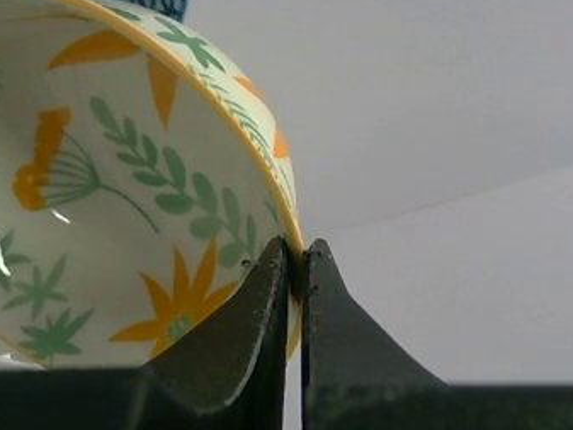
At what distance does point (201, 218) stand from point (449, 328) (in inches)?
30.46

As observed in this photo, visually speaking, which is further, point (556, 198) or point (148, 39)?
point (556, 198)

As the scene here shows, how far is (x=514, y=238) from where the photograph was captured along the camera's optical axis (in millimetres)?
912

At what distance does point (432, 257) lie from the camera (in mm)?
950

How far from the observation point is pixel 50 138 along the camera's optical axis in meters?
0.184

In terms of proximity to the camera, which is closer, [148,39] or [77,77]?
[148,39]

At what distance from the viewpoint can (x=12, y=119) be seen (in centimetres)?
17.8

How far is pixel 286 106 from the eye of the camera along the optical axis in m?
0.743

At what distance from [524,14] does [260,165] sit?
0.593 metres

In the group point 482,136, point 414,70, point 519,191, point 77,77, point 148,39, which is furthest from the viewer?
point 519,191

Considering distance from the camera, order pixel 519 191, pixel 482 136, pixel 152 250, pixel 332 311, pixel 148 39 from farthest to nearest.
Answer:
pixel 519 191 → pixel 482 136 → pixel 152 250 → pixel 148 39 → pixel 332 311

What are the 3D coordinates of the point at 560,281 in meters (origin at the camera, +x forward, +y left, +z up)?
(0.863, -0.364, -0.088)

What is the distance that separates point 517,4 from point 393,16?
0.124 m

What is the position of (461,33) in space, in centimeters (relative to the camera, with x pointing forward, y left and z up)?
(66.0, -18.0, 18.7)

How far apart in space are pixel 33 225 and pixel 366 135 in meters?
0.645

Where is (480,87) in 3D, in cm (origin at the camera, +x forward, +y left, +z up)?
(73.9, -22.2, 14.6)

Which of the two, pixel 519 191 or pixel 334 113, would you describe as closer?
pixel 334 113

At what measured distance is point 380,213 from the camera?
0.983 metres

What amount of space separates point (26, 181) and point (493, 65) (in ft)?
2.031

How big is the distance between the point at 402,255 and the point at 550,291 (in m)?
0.213

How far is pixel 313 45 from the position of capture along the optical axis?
66.1 centimetres

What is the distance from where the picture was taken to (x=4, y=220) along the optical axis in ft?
0.621

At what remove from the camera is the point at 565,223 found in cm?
88.9
